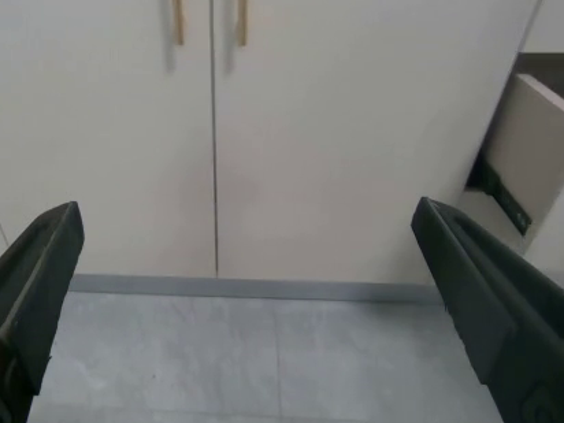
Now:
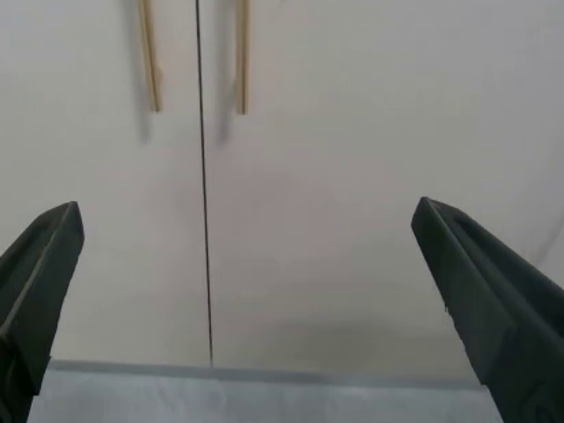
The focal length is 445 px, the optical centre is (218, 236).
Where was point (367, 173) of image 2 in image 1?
[335, 96]
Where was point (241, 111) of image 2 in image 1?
[242, 43]
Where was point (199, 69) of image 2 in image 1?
[211, 14]
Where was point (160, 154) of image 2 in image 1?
[181, 81]
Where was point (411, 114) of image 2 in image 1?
[364, 48]
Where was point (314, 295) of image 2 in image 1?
[298, 206]
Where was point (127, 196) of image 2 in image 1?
[155, 117]
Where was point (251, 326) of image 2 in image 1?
[249, 237]
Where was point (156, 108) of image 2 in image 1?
[179, 42]
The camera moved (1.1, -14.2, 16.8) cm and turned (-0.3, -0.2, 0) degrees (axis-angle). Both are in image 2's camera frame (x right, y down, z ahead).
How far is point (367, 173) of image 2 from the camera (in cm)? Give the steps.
Same point in image 1: (335, 96)
Lens distortion: small
With the camera's turn undone = (335, 96) rotated by (0.3, 0.2, 0) degrees = (337, 93)
Shift in y = 93 - 173 = -80 px
Pixels from centre = 93 - 236 = -143 px
Depth = (focal length * move down - pixels from centre * move ahead) / shift = (445 * (-14.2) - (-143) * 16.8) / (-80) = (-6319 - (-2402.4)) / (-80) = -3916.6 / (-80) = 49.0 cm
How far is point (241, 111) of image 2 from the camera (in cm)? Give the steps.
Same point in image 1: (242, 43)
Lens distortion: small
With the camera's turn undone = (242, 43) rotated by (0.3, 0.2, 0) degrees = (244, 40)
Shift in y = 40 - 111 = -71 px
Pixels from centre = 40 - 236 = -196 px
Depth = (focal length * move down - pixels from centre * move ahead) / shift = (445 * (-14.2) - (-196) * 16.8) / (-71) = (-6319 - (-3292.8)) / (-71) = -3026.2 / (-71) = 42.6 cm
